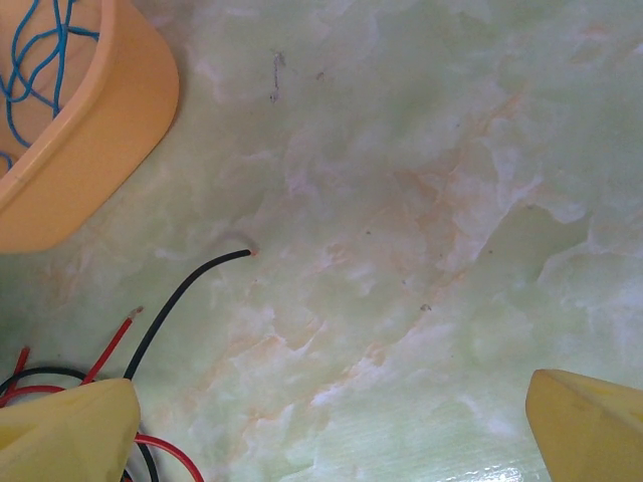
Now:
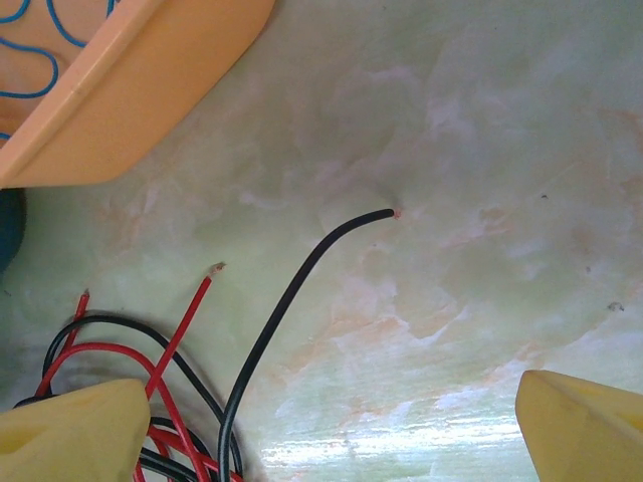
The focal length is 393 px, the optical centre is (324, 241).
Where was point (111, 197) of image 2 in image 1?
[51, 262]
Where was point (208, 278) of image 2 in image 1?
[129, 320]
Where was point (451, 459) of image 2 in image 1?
[328, 449]
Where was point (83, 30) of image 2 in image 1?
[32, 135]
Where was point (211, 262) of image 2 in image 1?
[132, 307]
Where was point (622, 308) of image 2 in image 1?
[430, 308]
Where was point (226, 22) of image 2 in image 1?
[134, 129]
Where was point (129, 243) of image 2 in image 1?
[65, 299]
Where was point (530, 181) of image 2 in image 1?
[358, 223]
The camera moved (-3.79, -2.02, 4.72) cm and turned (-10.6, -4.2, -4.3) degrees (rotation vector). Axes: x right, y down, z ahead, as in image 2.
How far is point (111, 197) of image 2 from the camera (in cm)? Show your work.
Same point in image 1: (51, 262)
Lens distortion: small
Without the rotation = (51, 262) rotated by (10.6, 4.2, 4.3) degrees = (91, 171)
Disparity in y = 171 − 197 = -26 px
Pixels from centre = 171 − 241 = -70 px
Depth = (focal length × move down − pixels from centre × move ahead) / disparity = (393 × (-2.02) − (-70) × 4.72) / (-26) = (-793.86 − (-330.4)) / (-26) = -463.46 / (-26) = 17.8 cm
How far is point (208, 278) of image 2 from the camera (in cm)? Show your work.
Same point in image 1: (129, 320)
Lens distortion: small
Without the rotation = (129, 320) rotated by (10.6, 4.2, 4.3) degrees = (164, 232)
Disparity in y = 232 − 278 = -46 px
Pixels from centre = 232 − 241 = -9 px
Depth = (focal length × move down − pixels from centre × move ahead) / disparity = (393 × (-2.02) − (-9) × 4.72) / (-46) = (-793.86 − (-42.48)) / (-46) = -751.38 / (-46) = 16.3 cm
